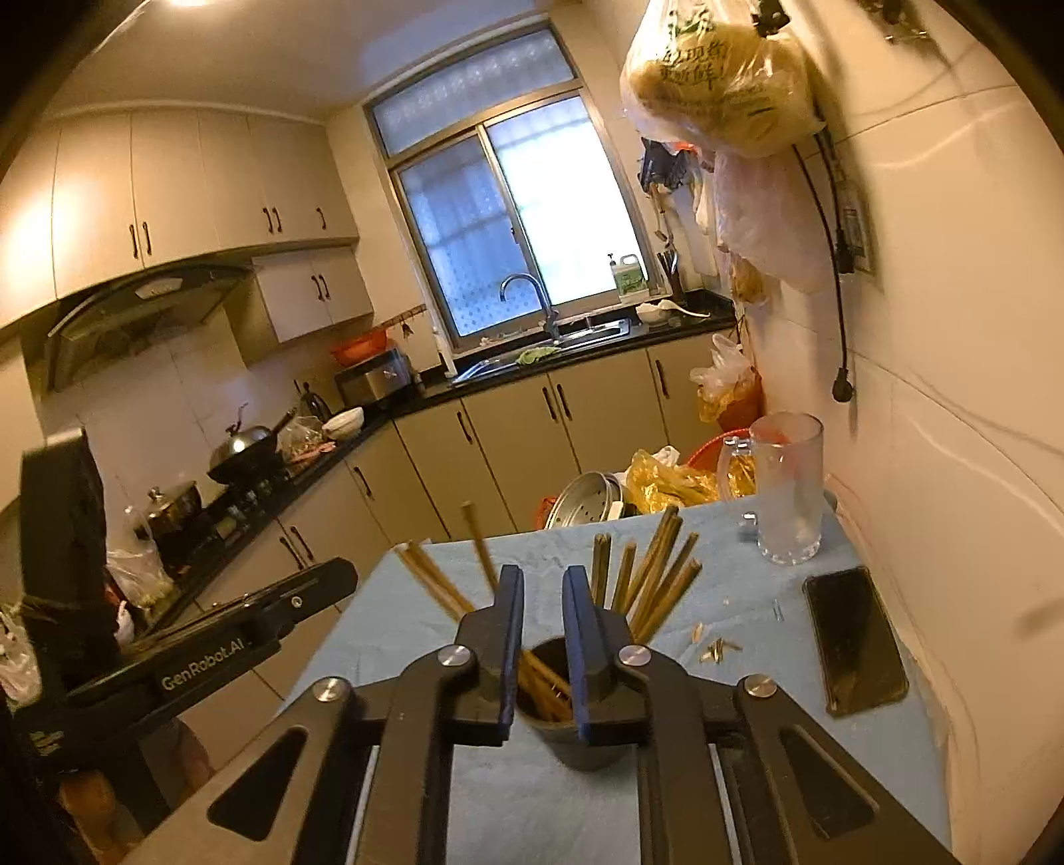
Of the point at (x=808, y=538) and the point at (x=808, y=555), the point at (x=808, y=555) is lower.
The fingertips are ten inches off the tabletop.
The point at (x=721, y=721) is ten inches above the tabletop.
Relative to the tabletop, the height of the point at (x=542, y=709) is three inches.
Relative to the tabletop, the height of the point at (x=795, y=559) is zero inches.
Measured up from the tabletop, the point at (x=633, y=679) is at ten inches.
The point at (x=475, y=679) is eleven inches above the tabletop.
